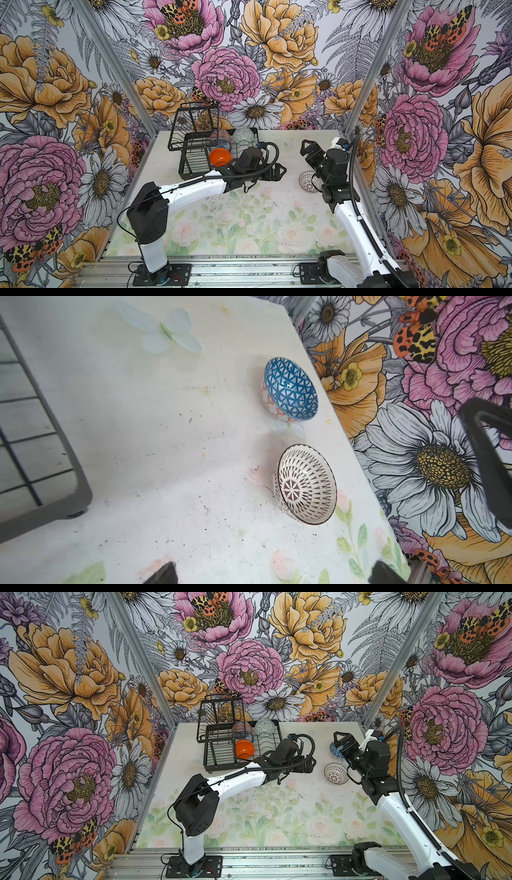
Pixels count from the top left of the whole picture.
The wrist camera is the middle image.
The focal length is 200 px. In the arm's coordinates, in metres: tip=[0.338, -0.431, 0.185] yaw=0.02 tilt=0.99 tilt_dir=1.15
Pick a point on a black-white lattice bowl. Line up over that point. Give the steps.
Black-white lattice bowl: pixel (305, 485)
Where the gripper would land: (194, 560)
Offset right in the picture ≈ 0.165 m
Offset up in the picture ≈ 0.109 m
Picture right, in the arm's axes = (cos(yaw), sin(yaw)) = (cos(0.02), sin(0.02)) = (1.000, 0.020)
Picture up, in the arm's axes = (-sin(yaw), cos(yaw)) = (-0.020, 1.000)
Move = offset right · picture right + offset up · picture up = 0.165 · (1.000, 0.020) + 0.109 · (-0.020, 1.000) = (0.163, 0.112) m
Goal = tip + move = (0.338, -0.431) + (0.163, 0.112) = (0.501, -0.319) m
Distance to move = √(0.163² + 0.112²) = 0.198 m
Already lined up (within 0.02 m)? 0.198 ≥ 0.02, so no
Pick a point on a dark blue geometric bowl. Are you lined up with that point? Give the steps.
Dark blue geometric bowl: pixel (290, 389)
Where the gripper would land: (194, 560)
Offset right in the picture ≈ 0.138 m
Offset up in the picture ≈ 0.291 m
Picture right, in the arm's axes = (cos(yaw), sin(yaw)) = (cos(0.02), sin(0.02)) = (1.000, 0.020)
Picture up, in the arm's axes = (-sin(yaw), cos(yaw)) = (-0.020, 1.000)
Move = offset right · picture right + offset up · picture up = 0.138 · (1.000, 0.020) + 0.291 · (-0.020, 1.000) = (0.132, 0.294) m
Goal = tip + move = (0.338, -0.431) + (0.132, 0.294) = (0.470, -0.137) m
Distance to move = √(0.132² + 0.294²) = 0.322 m
Lined up (within 0.02 m)? 0.322 ≥ 0.02, so no
